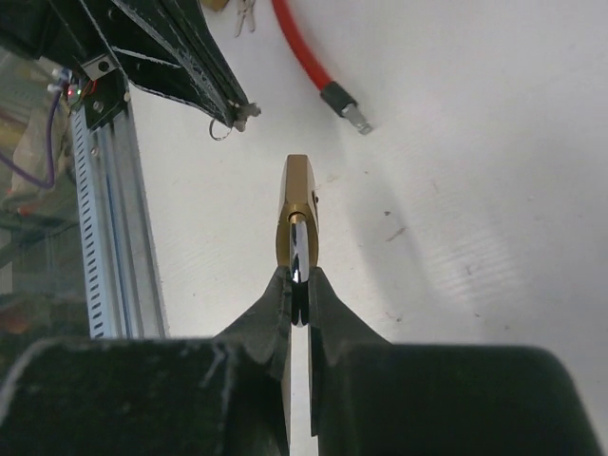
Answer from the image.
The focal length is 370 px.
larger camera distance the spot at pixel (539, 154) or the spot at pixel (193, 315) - The spot at pixel (193, 315).
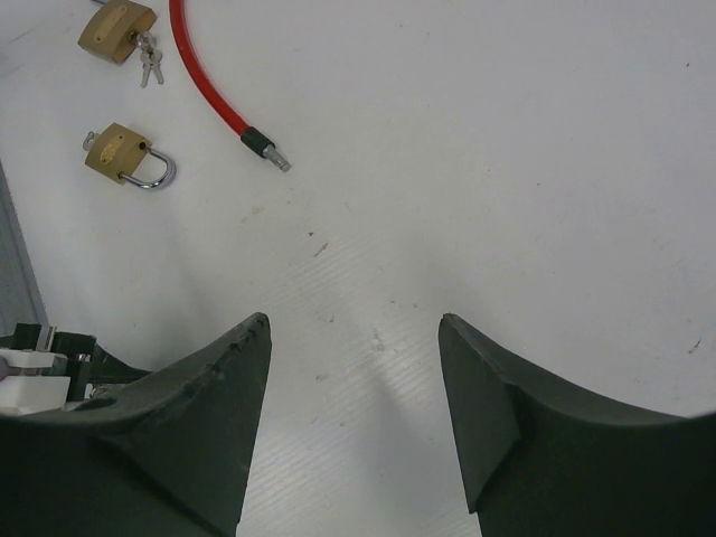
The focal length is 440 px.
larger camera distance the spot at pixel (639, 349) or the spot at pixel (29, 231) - The spot at pixel (29, 231).
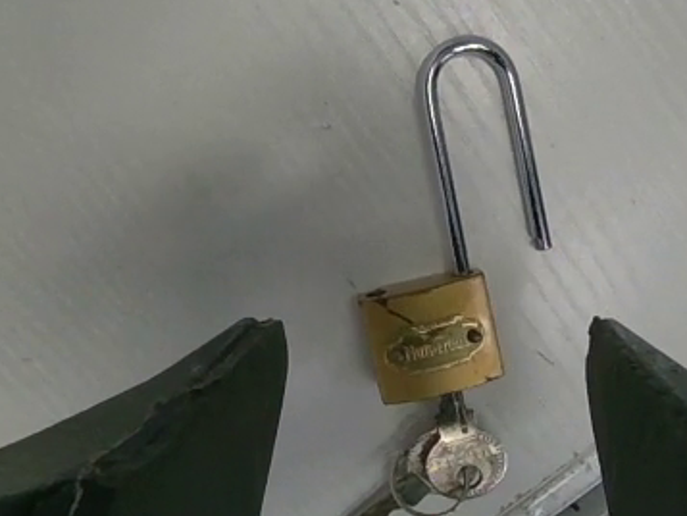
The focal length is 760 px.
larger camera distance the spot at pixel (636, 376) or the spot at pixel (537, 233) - The spot at pixel (537, 233).
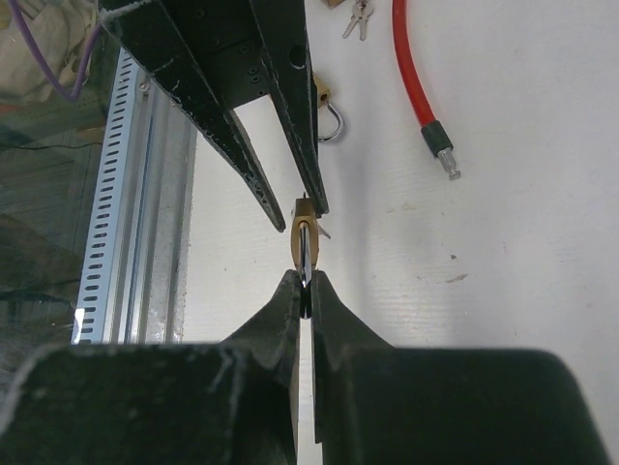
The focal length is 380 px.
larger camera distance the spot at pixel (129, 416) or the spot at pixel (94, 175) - The spot at pixel (94, 175).
